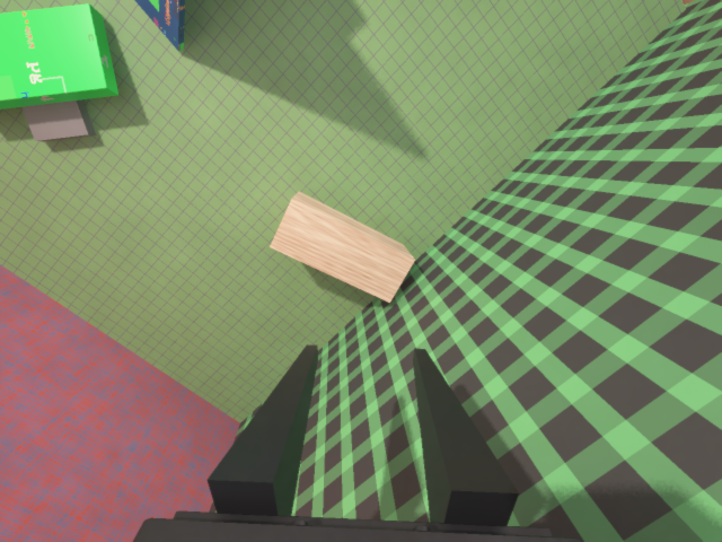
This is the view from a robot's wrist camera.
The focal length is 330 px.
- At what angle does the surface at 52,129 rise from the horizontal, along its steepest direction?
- Roughly 0°
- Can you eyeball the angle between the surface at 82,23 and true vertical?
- Roughly 78°
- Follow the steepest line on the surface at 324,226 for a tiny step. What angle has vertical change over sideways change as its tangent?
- Roughly 0°
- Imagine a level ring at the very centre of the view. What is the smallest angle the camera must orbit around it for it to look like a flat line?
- Roughly 71°
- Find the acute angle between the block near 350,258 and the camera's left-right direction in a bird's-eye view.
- Roughly 28°
